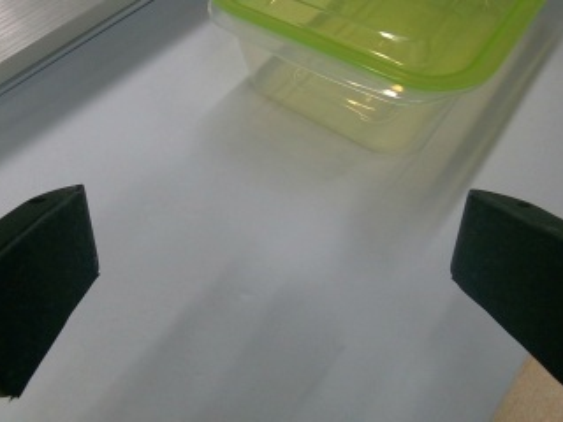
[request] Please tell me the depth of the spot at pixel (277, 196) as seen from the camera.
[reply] 159 millimetres
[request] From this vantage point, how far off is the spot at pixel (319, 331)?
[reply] 132 millimetres
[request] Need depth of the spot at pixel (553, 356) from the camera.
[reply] 70 millimetres
